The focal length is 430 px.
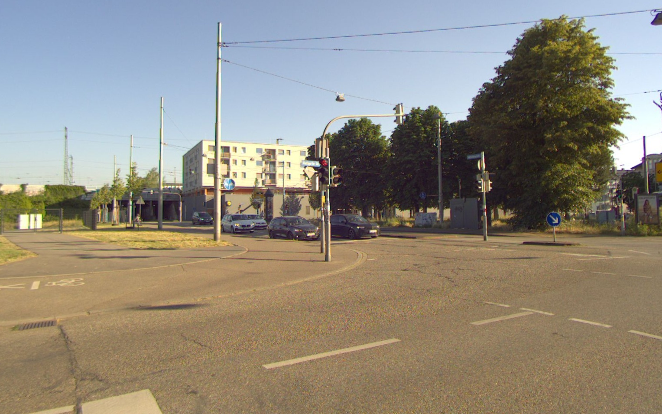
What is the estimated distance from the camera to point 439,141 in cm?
4973

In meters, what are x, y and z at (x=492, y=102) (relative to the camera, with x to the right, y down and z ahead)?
(12.69, -7.95, 33.98)

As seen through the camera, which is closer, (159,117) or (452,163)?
(159,117)

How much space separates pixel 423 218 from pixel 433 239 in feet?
70.1

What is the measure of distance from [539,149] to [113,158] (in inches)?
2350

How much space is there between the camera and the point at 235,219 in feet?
113

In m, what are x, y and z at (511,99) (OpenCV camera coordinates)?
(14.22, -8.16, 34.20)

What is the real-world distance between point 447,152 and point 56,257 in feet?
149

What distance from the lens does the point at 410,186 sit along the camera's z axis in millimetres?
51244

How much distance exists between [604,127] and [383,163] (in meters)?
24.7

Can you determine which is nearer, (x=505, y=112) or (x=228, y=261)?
(x=228, y=261)

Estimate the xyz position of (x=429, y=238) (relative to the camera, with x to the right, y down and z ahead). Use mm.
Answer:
(4730, 1437, 20843)

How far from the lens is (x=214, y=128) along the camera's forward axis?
2073 cm

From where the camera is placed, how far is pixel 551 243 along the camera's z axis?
16608mm

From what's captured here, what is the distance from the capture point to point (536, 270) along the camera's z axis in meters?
10.1

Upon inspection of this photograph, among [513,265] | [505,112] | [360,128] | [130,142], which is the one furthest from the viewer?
[360,128]

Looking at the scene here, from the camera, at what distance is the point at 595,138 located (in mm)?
32523

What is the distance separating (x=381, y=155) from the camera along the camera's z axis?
2217 inches

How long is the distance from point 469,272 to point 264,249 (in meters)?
7.69

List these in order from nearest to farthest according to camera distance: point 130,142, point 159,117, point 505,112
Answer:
point 505,112
point 159,117
point 130,142

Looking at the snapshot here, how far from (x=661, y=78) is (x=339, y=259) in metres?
28.4

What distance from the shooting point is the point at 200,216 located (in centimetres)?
5455

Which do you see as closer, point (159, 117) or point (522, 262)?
point (522, 262)
